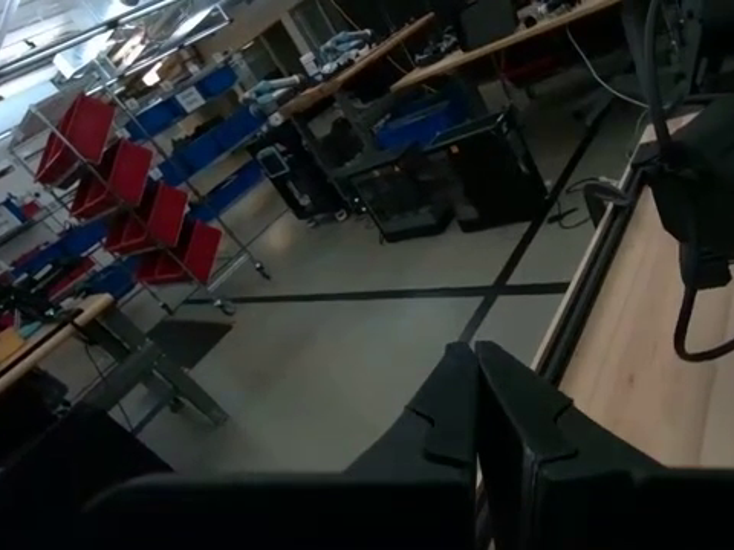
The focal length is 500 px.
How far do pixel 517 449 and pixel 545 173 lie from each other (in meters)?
3.013

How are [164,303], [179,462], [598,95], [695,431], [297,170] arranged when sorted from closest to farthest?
[695,431]
[179,462]
[598,95]
[297,170]
[164,303]

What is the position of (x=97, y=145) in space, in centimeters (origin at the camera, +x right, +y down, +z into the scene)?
(-175.5, -84.5, 342.7)

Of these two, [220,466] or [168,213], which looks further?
[168,213]

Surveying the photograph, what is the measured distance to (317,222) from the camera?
14.815 feet

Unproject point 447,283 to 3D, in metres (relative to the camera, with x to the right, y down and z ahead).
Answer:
(0.406, 0.043, 2.464)

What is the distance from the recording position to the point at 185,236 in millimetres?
3732

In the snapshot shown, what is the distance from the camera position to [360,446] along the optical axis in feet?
6.156

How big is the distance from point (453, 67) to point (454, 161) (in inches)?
30.22

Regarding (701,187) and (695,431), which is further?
(695,431)

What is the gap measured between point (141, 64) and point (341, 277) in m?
3.546

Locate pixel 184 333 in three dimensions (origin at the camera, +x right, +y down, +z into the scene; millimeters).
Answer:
(-1418, 463, 4032)

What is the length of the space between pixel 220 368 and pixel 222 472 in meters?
0.969

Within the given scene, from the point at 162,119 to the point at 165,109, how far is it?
0.362ft

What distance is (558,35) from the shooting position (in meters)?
2.787

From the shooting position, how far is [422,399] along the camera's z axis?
2.99 inches

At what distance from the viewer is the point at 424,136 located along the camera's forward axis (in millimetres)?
3185

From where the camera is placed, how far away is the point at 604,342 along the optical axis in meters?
0.469

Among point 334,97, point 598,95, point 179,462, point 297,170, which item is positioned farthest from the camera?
point 297,170

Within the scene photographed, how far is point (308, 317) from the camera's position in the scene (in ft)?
10.012

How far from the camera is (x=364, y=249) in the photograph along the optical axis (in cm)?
341.0

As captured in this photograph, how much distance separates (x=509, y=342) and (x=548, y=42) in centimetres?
216.6

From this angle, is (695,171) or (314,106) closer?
(695,171)
